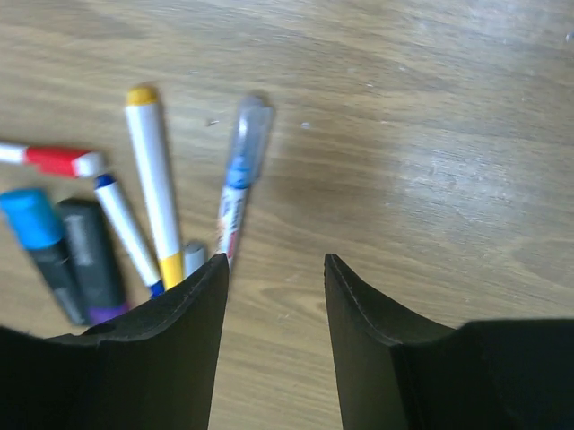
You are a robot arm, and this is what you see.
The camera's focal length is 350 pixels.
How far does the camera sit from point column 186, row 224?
7.9 inches
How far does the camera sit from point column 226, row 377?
10.5 inches
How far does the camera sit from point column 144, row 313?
3.4 inches
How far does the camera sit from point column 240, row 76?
6.1 inches
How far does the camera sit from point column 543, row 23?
5.0 inches
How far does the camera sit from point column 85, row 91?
6.8 inches
